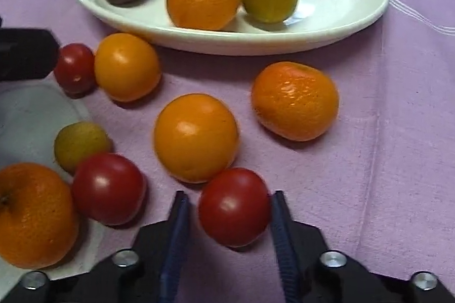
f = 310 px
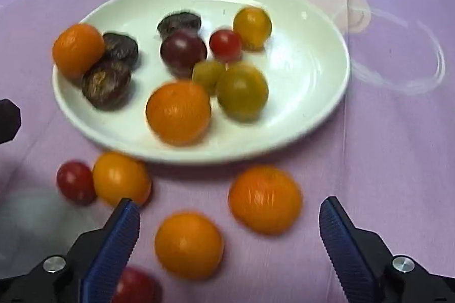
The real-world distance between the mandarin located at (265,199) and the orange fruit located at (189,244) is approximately 2 in.
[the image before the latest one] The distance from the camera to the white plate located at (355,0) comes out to 8 in.
